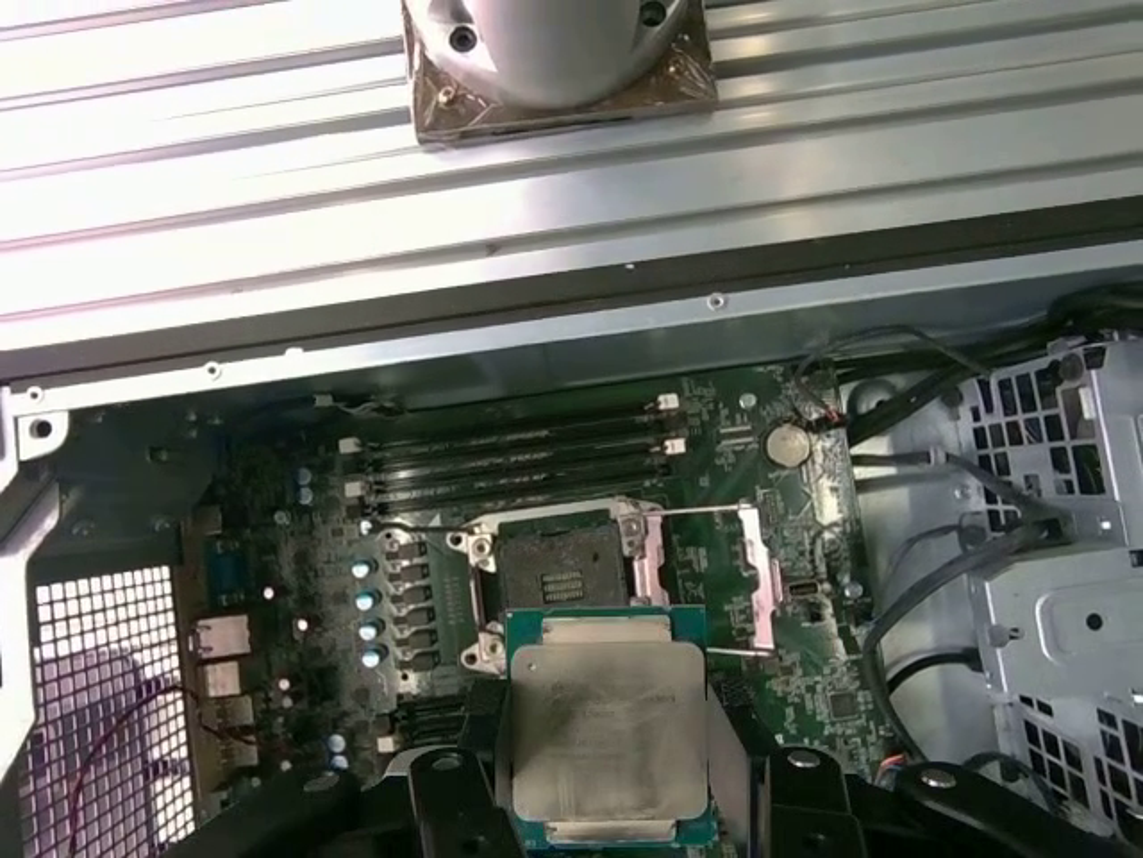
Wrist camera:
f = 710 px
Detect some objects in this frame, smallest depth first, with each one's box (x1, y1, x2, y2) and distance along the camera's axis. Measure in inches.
- black cable: [64, 685, 255, 858]; 9.1 in
- black cable: [861, 524, 1045, 760]; 10.3 in
- black cable: [839, 284, 1143, 447]; 10.8 in
- black cable: [850, 452, 1057, 518]; 11.5 in
- black cable: [963, 751, 1064, 815]; 12.3 in
- black cable: [793, 325, 989, 424]; 12.6 in
- black cable: [886, 647, 982, 694]; 13.1 in
- green computer motherboard: [207, 366, 886, 781]; 13.1 in

